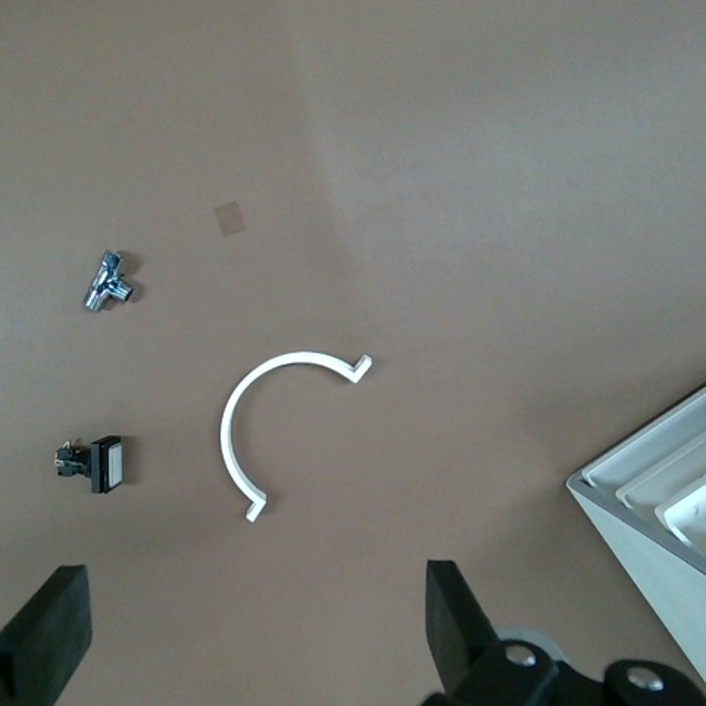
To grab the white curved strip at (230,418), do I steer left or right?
Left, as far as I can tell.

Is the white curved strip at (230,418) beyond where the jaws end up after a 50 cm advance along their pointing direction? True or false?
false

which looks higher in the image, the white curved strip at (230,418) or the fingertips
The white curved strip at (230,418) is higher in the image.

